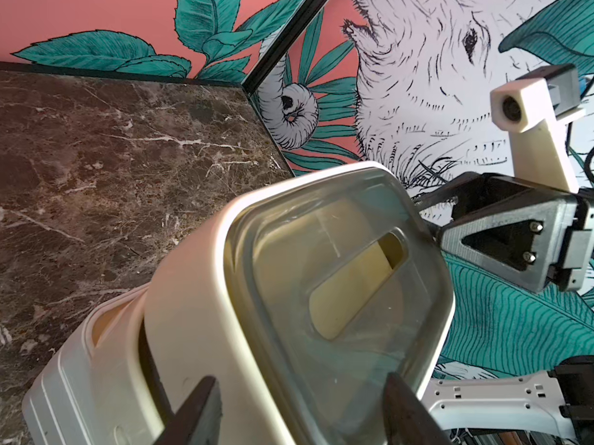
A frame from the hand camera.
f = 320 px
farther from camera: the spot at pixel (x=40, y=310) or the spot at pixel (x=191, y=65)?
spot at pixel (x=191, y=65)
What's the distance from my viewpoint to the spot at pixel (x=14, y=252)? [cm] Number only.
38.9
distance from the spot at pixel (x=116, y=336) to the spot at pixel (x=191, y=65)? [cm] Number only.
72.8
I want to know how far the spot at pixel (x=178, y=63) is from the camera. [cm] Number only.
71.7
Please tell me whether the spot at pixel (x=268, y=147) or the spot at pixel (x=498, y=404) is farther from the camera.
spot at pixel (x=268, y=147)
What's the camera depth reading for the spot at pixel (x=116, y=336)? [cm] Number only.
16.0
